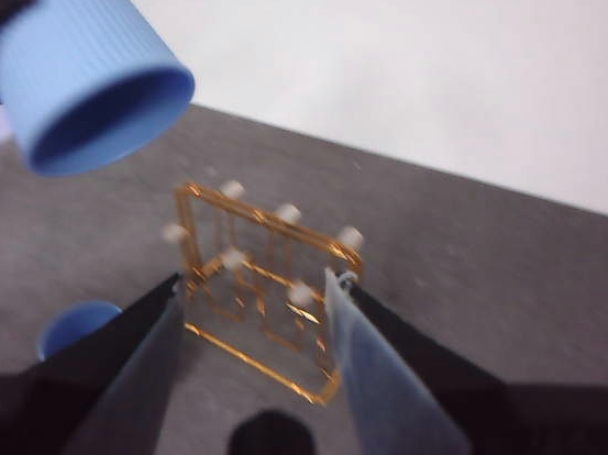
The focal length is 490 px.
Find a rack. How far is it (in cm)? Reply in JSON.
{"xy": [267, 291], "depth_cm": 65.1}
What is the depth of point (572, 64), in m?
0.670
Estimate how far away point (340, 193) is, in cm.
80.7
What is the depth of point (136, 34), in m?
0.189
